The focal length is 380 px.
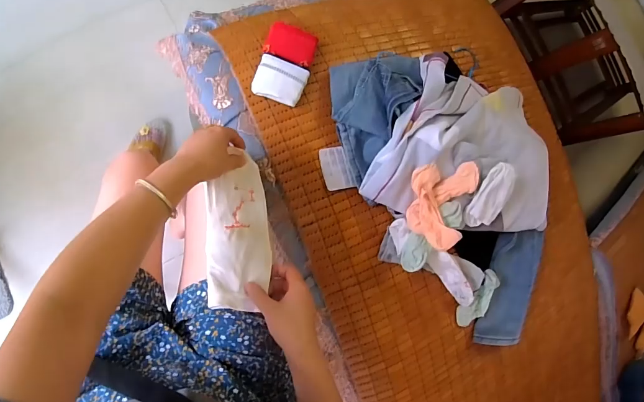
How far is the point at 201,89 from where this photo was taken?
0.663 metres

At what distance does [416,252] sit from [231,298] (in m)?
0.338

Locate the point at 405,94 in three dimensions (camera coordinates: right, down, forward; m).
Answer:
(0.152, -0.189, 0.651)

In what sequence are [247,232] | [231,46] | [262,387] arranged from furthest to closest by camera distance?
[231,46], [247,232], [262,387]

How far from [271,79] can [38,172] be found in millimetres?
860

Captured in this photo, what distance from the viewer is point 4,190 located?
87.1 centimetres

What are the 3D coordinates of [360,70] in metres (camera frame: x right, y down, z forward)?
(0.076, -0.238, 0.668)

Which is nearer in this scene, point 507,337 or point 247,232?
point 247,232

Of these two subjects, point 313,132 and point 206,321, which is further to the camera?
point 313,132

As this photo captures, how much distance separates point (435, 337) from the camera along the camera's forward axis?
73.6cm

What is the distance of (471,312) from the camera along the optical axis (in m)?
0.763

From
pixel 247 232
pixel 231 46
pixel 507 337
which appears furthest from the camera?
pixel 507 337

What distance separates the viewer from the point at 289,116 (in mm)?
662

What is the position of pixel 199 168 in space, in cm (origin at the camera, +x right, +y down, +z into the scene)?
(-14.2, -4.0, 43.3)

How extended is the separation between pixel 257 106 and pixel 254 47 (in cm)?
11.7

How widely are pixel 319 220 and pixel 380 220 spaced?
4.63 inches

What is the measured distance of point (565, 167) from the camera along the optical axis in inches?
39.82

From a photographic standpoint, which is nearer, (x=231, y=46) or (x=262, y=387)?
(x=262, y=387)

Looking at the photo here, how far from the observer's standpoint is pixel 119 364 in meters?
0.409

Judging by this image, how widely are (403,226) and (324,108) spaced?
0.254 meters

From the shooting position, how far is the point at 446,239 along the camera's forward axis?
0.611 metres

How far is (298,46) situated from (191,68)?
0.667 feet

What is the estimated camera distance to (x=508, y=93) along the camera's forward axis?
0.817 meters
